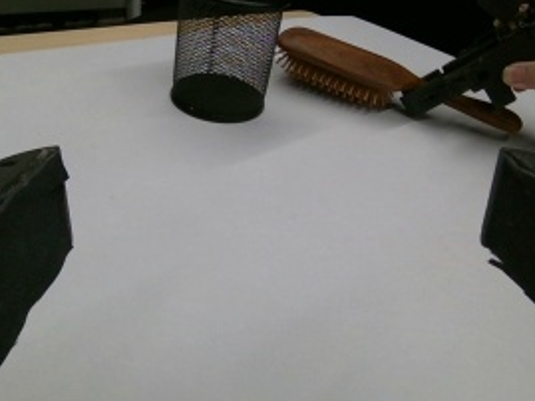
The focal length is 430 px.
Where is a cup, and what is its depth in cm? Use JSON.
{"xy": [231, 6], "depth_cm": 30.0}
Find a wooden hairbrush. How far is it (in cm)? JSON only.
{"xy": [355, 76], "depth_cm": 39.7}
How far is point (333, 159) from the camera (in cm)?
33.6
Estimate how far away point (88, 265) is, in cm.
21.4
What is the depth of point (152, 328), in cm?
19.1
